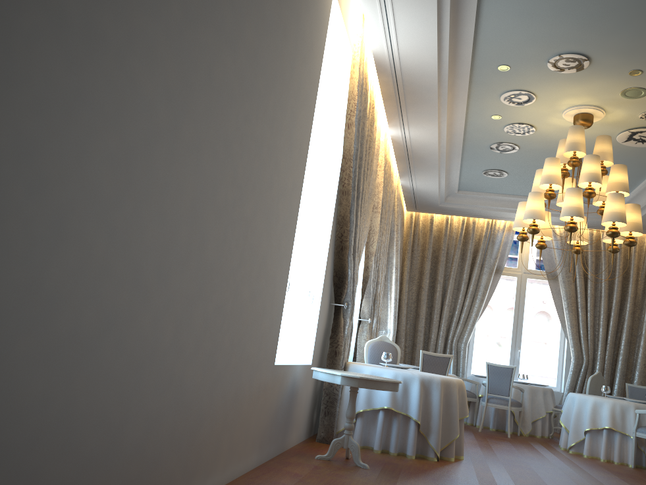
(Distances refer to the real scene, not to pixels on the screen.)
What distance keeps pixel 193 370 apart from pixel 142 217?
40.6 inches

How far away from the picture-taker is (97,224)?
6.97ft

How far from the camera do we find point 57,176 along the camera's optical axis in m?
1.89

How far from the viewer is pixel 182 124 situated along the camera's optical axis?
2675 mm

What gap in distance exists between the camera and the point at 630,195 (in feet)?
33.0

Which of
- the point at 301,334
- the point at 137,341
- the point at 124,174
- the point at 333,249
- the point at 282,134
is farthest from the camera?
the point at 333,249

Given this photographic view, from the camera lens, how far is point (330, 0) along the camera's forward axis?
5073 mm

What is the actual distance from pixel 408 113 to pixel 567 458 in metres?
4.97

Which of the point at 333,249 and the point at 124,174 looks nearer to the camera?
the point at 124,174

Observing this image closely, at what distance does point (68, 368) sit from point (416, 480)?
3542 millimetres

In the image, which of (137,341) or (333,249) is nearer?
(137,341)

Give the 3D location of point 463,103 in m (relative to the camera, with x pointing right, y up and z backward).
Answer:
(1.81, 1.78, -7.52)

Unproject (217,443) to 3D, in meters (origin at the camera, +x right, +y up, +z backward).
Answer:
(-0.64, -1.23, -3.55)

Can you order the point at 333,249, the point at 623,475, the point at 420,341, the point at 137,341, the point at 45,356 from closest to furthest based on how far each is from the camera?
the point at 45,356 < the point at 137,341 < the point at 333,249 < the point at 623,475 < the point at 420,341

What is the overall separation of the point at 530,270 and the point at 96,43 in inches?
453

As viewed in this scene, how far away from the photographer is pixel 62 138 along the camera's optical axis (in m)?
1.89

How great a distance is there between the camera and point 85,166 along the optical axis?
2019mm

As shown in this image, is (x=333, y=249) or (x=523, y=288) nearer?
(x=333, y=249)

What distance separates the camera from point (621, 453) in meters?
7.85

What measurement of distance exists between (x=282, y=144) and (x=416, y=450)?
141 inches

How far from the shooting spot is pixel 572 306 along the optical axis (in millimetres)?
11411

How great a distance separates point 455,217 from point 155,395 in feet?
34.6

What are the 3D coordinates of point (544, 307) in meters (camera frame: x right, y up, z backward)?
(6.88, -2.02, -18.13)
